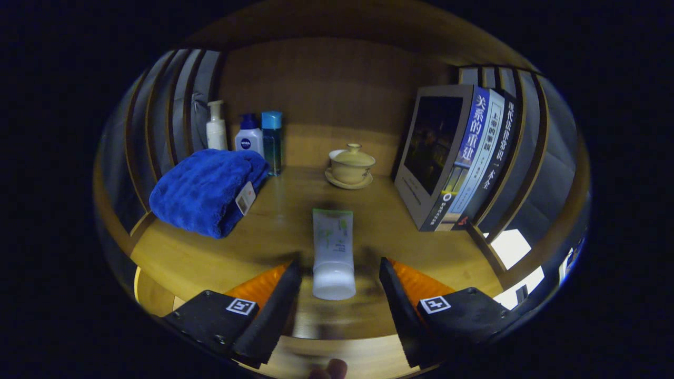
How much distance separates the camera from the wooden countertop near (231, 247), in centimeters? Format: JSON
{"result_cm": 18.3}
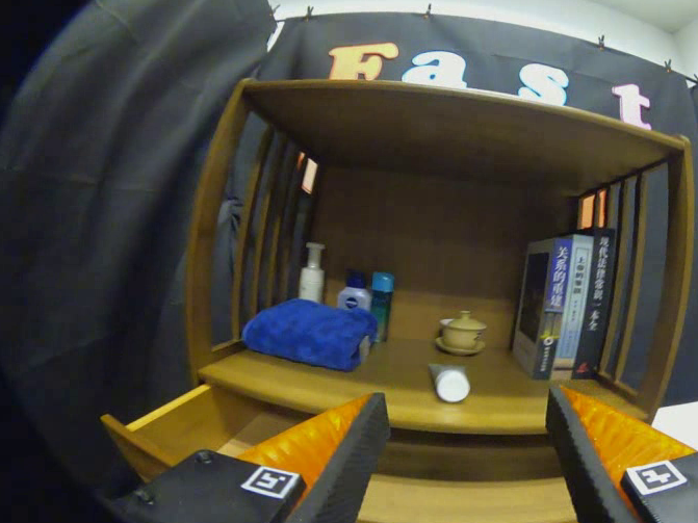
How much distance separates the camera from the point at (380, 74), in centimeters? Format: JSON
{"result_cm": 96.1}
